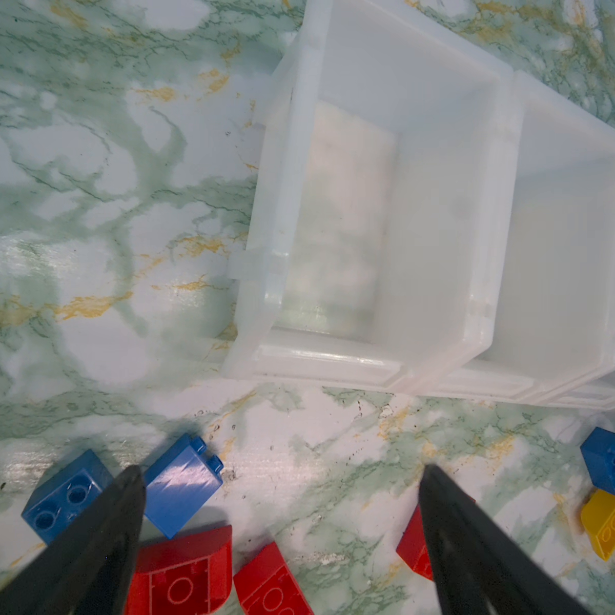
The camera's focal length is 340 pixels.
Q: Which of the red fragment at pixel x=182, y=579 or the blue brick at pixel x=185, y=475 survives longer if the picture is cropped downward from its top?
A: the red fragment
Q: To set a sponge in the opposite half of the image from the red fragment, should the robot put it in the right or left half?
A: right
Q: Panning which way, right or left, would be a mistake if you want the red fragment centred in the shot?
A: right
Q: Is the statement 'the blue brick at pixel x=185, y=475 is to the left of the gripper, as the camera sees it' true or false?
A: true
